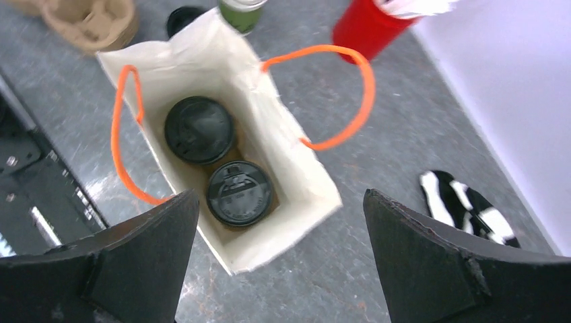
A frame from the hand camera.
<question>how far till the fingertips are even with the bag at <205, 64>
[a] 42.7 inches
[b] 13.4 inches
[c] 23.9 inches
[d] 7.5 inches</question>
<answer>[d]</answer>
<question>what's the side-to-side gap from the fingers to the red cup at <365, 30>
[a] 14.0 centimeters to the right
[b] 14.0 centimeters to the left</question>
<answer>[a]</answer>
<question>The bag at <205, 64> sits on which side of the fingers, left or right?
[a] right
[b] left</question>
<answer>[b]</answer>
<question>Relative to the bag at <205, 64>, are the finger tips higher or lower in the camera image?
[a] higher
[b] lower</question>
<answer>[b]</answer>
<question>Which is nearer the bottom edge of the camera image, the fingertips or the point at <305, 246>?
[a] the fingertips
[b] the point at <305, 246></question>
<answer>[b]</answer>
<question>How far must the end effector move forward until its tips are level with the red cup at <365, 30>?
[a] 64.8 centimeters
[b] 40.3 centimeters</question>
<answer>[b]</answer>
